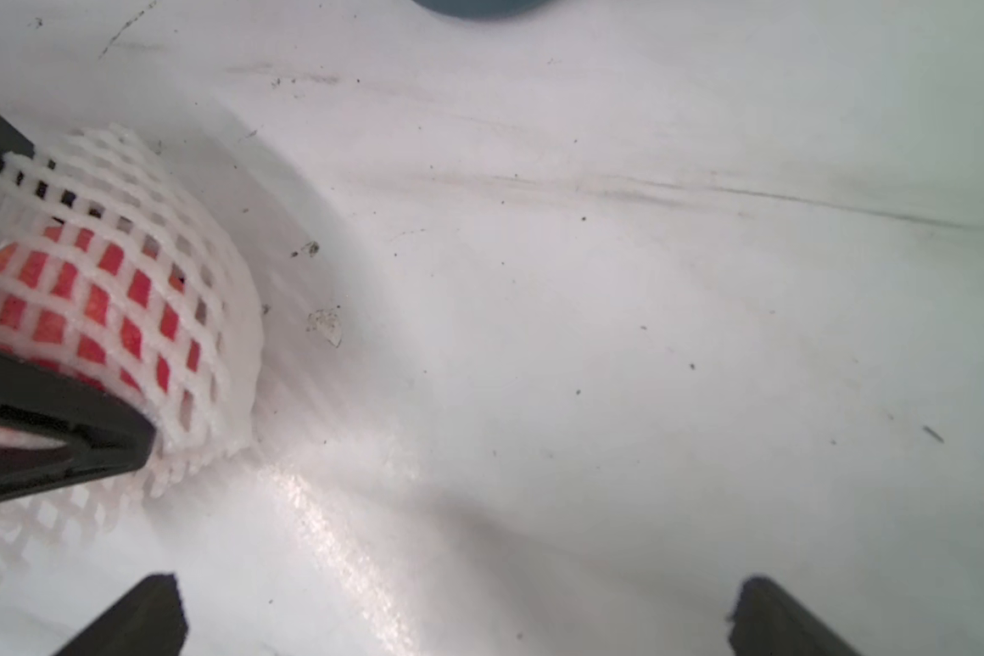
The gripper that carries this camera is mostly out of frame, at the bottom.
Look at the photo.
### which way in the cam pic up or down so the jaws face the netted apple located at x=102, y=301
up

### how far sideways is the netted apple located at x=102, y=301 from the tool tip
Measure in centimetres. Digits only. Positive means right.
-8.0

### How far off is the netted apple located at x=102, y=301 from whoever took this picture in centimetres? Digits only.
12.7

